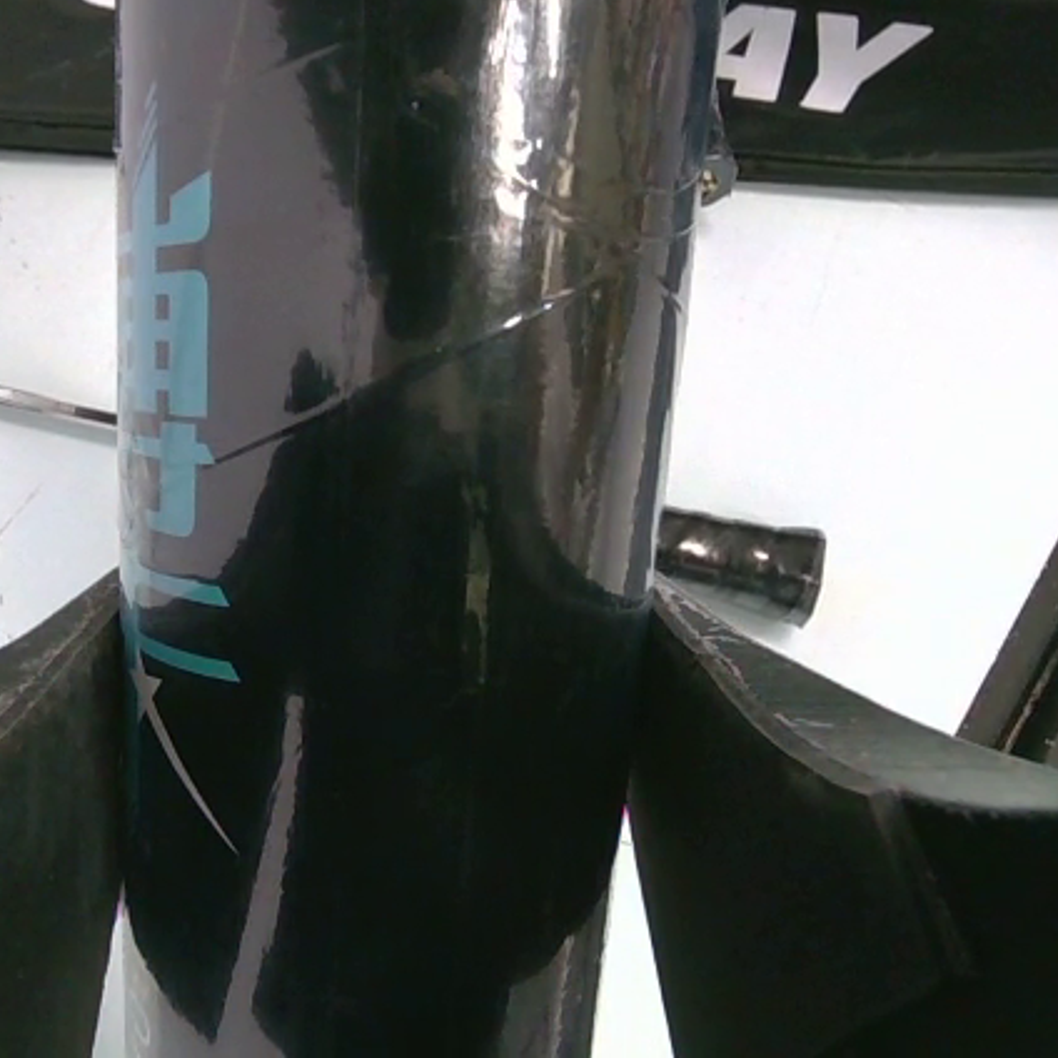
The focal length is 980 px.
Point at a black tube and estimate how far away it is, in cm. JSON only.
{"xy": [420, 235], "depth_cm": 9.1}
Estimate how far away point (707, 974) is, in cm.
10.5
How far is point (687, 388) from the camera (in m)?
0.353
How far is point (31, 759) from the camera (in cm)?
9.4
